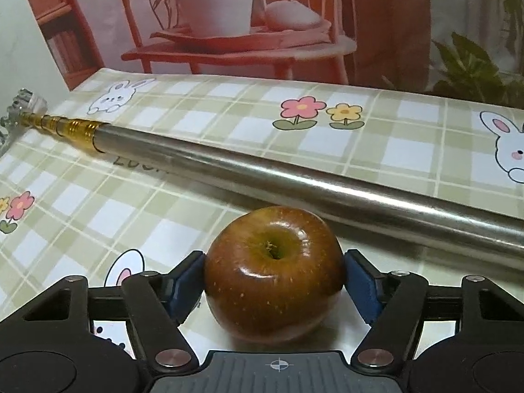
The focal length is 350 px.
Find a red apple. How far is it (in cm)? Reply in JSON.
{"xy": [274, 269], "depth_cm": 11.8}
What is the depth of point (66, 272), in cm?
21.5
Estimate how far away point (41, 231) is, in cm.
25.1
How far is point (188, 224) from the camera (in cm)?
23.0
